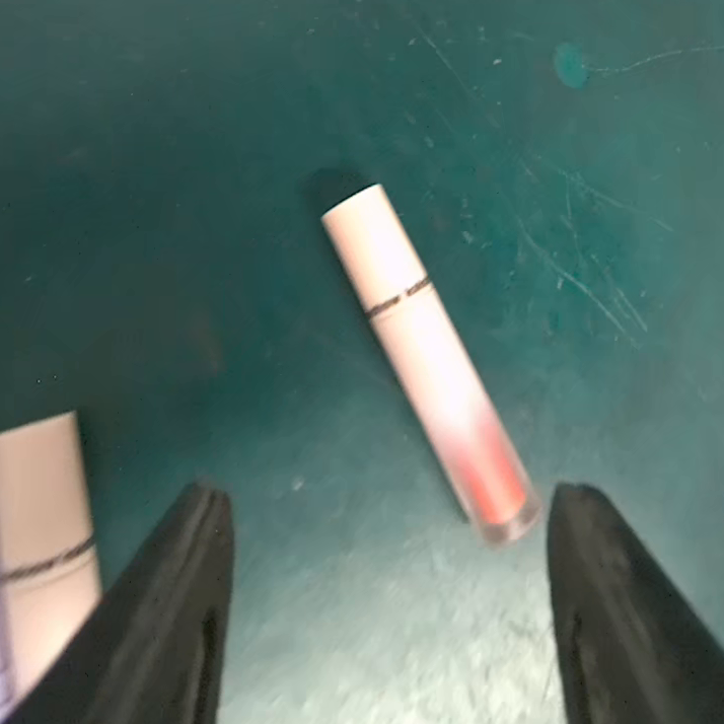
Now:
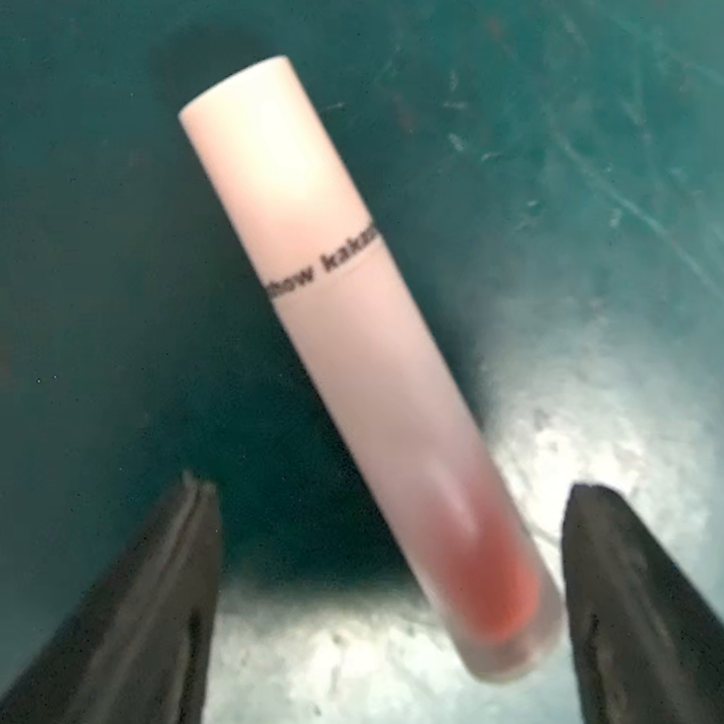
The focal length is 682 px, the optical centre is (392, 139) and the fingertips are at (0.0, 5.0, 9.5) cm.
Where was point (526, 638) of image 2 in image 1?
[515, 523]
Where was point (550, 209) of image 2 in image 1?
[521, 276]
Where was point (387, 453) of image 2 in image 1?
[436, 411]
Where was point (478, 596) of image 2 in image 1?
[487, 498]
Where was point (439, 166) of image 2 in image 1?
[458, 250]
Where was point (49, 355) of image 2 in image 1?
[240, 353]
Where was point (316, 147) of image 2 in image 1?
[398, 235]
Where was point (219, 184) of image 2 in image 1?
[344, 255]
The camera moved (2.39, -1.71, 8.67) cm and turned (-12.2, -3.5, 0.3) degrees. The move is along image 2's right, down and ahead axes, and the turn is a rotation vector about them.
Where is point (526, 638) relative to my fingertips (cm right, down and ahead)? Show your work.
In image 1: (515, 523)
Lens distortion: small
Without the rotation = (515, 523) rotated by (12.2, 3.5, -0.3) degrees = (547, 353)
Parallax in y = 353 − 638 = -285 px
Pixels from centre = 353 − 139 = 214 px
Depth = (focal length × move down − pixels from centre × move ahead) ÷ parallax = (682 × (-1.71) − 214 × 8.67) ÷ (-285) = (-1166.22 − 1855.38) ÷ (-285) = -3021.6 ÷ (-285) = 10.6 cm
Right of the camera ≈ 2.1 cm
Down from the camera ≈ 7.3 cm
Offset = (right, down, depth) − fingertips = (2.1, 7.3, 10.6) − (0.0, 5.0, 9.5) = (2.1, 2.3, 1.1) cm
Between the fingers? no
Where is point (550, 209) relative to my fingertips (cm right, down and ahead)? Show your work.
In image 1: (521, 276)
Lens distortion: small, but non-square pixels can throw off triangulation
Estimated depth ≈ 12.0 cm
Right of the camera = (x − centre x) × depth ÷ focal length = (550 − 392) × 12.0 ÷ 682 = 2.8 cm
Down from the camera = (y − centre y) × depth ÷ focal length = (209 − 139) × 12.0 ÷ 682 = 1.2 cm
Offset = (right, down, depth) − fingertips = (2.8, 1.2, 12.0) − (0.0, 5.0, 9.5) = (2.8, -3.8, 2.5) cm
Between the fingers? no
